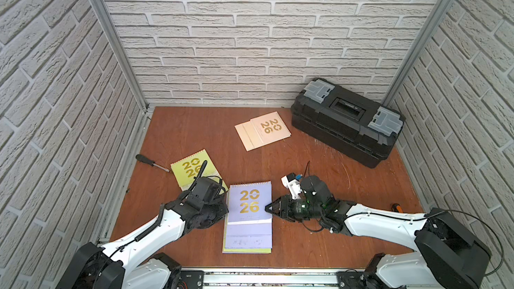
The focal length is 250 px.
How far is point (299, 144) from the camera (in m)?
1.093
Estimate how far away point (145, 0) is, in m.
0.891
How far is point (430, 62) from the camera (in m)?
0.958
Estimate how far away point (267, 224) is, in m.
0.809
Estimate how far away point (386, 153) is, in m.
0.927
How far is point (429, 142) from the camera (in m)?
0.953
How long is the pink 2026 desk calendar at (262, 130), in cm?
21.5
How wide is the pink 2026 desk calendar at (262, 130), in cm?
14.2
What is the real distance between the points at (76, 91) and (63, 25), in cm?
19.1
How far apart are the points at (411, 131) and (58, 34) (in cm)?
130.5
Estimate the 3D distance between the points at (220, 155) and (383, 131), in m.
0.633
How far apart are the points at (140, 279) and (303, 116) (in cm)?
77.7
